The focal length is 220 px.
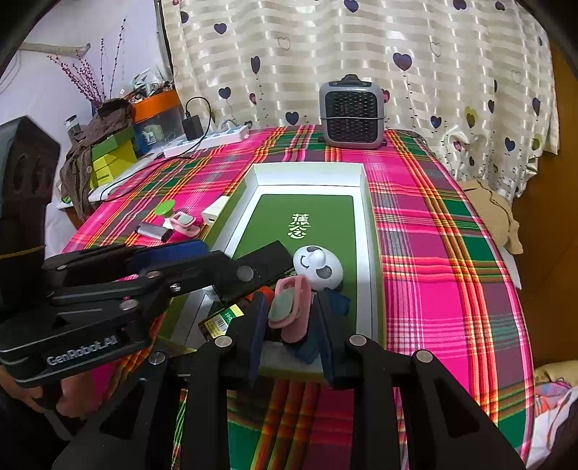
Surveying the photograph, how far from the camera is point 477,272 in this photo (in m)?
0.155

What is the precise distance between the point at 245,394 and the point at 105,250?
141 mm

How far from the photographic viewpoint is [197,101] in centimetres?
65.7

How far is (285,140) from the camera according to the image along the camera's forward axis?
461 mm

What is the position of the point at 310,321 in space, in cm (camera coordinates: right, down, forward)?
(1.5, 5.2, 14.3)

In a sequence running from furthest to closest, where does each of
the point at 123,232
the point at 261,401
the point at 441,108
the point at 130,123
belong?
1. the point at 130,123
2. the point at 441,108
3. the point at 123,232
4. the point at 261,401

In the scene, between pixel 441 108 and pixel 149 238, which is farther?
pixel 441 108

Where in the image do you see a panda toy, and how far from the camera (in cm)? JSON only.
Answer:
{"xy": [317, 267], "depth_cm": 16.5}

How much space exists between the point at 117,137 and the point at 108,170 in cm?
11.2

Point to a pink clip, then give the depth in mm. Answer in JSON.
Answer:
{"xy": [289, 307], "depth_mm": 137}

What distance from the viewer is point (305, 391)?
0.121m

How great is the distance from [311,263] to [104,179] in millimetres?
786

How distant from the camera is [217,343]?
0.076m

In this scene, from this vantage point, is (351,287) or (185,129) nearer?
(351,287)

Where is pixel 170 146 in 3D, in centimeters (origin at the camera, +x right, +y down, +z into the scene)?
(-34.7, -28.5, 54.9)

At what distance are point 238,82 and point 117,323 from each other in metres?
0.825

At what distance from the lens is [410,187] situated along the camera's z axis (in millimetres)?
271

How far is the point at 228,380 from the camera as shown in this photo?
65mm

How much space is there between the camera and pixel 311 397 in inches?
4.60
